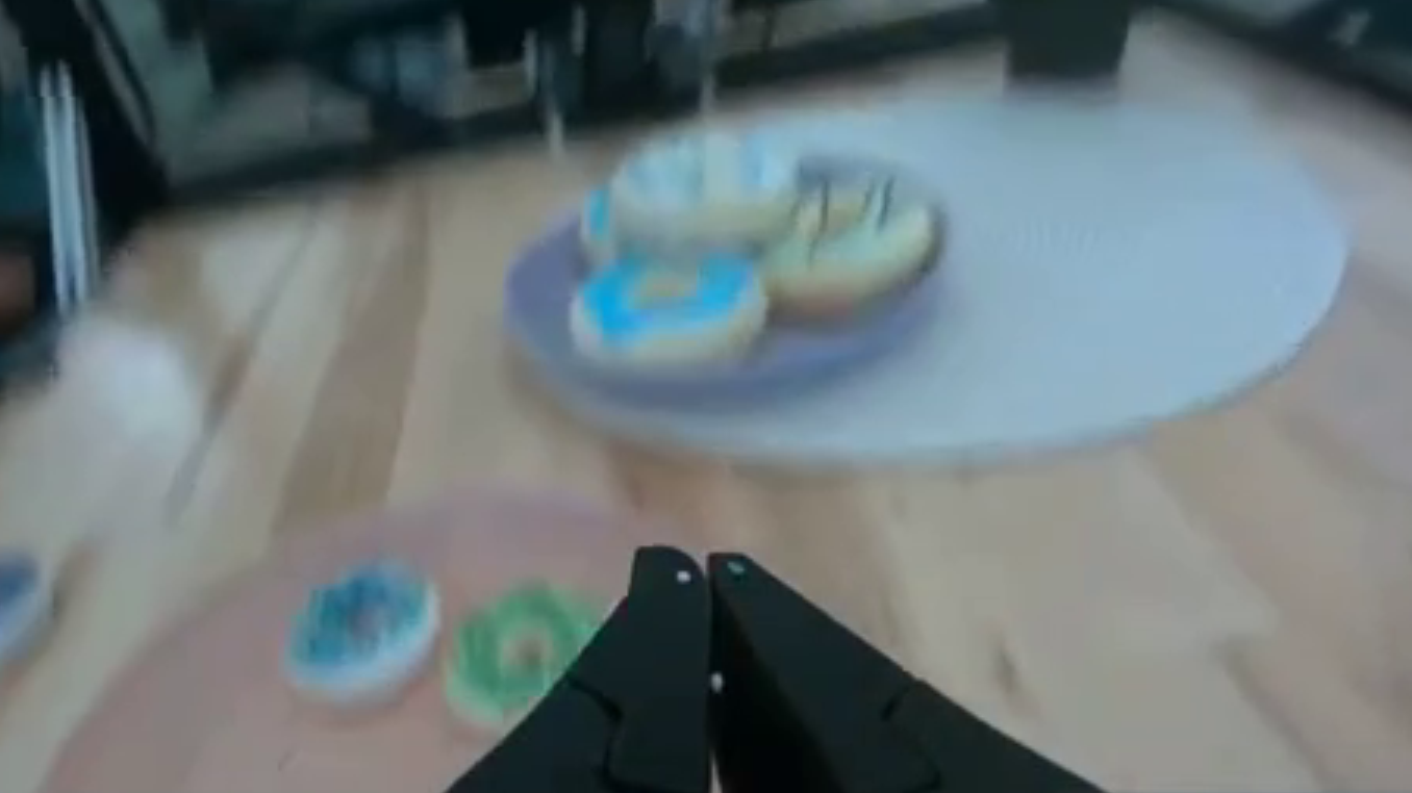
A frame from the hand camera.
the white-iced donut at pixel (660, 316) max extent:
7.8 centimeters.
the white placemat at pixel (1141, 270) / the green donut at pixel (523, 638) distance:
30.7 centimeters.
